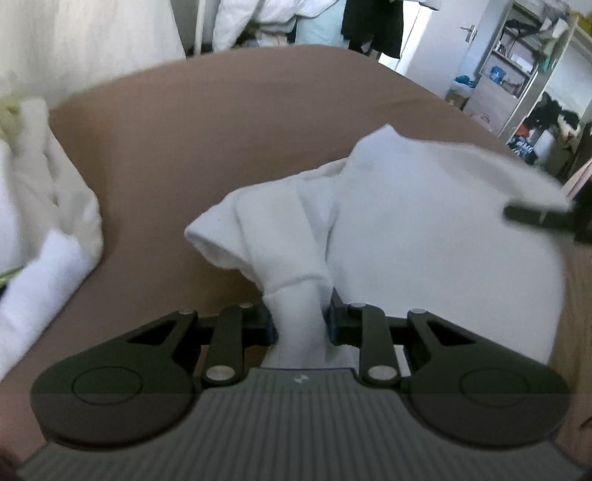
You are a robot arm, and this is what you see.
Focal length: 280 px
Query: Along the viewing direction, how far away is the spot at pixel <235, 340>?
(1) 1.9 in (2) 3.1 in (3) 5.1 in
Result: 2
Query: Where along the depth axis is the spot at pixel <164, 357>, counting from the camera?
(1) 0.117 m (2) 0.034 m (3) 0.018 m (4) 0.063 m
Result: 4
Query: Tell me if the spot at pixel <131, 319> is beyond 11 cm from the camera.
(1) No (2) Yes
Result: 2
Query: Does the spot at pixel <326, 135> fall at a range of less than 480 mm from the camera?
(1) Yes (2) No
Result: 1
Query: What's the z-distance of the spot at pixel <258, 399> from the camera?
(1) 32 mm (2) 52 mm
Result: 2
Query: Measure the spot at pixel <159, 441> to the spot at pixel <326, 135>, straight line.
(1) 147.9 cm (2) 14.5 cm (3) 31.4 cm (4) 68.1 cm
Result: 3
